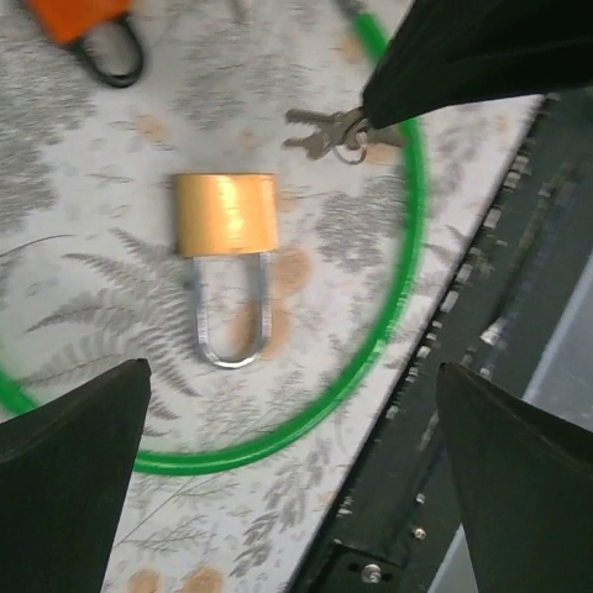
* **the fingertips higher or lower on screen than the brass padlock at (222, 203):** lower
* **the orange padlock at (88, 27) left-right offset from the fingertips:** 4in left
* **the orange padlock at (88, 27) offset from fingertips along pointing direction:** 7in
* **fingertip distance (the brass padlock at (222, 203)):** 6in
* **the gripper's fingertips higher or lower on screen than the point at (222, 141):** lower
